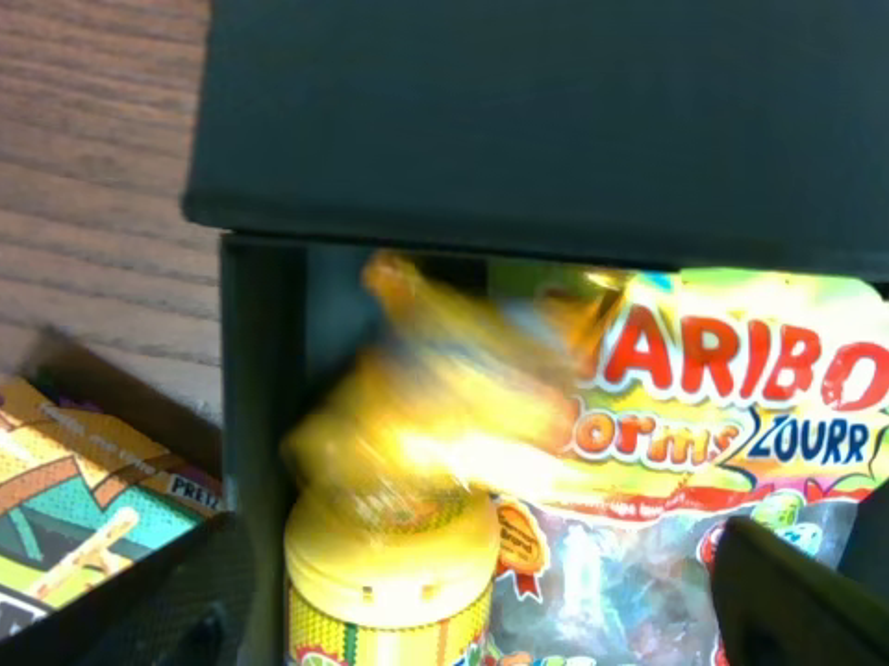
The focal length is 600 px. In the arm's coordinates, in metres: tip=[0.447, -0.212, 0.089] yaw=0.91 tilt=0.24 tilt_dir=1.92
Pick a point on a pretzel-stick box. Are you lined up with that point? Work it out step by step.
Pretzel-stick box: at (56, 496)
Going straight down, the gripper lands at: (446, 420)
Gap right in the picture ≈ -0.102 m
Gap up in the picture ≈ -0.026 m
Picture right, in the arm's axes = (cos(yaw), sin(yaw)) = (cos(0.91), sin(0.91)) = (0.614, 0.790)
Picture up, in the arm's axes = (-sin(yaw), cos(yaw)) = (-0.790, 0.614)
Move = gap right × picture right + gap up × picture up = -0.102 × (0.614, 0.790) + (-0.026) × (-0.790, 0.614) = (-0.042, -0.097) m
Goal = tip + move = (0.447, -0.212) + (-0.042, -0.097) = (0.405, -0.309) m
Length of the move = √((-0.042)² + (-0.097)²) = 0.106 m
Lined up (within 0.02 m)? 0.106 ≥ 0.02, so no
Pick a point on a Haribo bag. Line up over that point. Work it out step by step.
Haribo bag: at (773, 380)
Going straight down, the gripper lands at: (446, 420)
Gap right in the picture ≈ 0.093 m
Gap up in the picture ≈ 0.003 m
Picture right, in the arm's axes = (cos(yaw), sin(yaw)) = (cos(0.91), sin(0.91)) = (0.614, 0.790)
Picture up, in the arm's axes = (-sin(yaw), cos(yaw)) = (-0.790, 0.614)
Move = gap right × picture right + gap up × picture up = 0.093 × (0.614, 0.790) + 0.003 × (-0.790, 0.614) = (0.055, 0.075) m
Goal = tip + move = (0.447, -0.212) + (0.055, 0.075) = (0.502, -0.137) m
Length of the move = √(0.055² + 0.075²) = 0.093 m
Lined up already (within 0.02 m)? 0.093 ≥ 0.02, so no
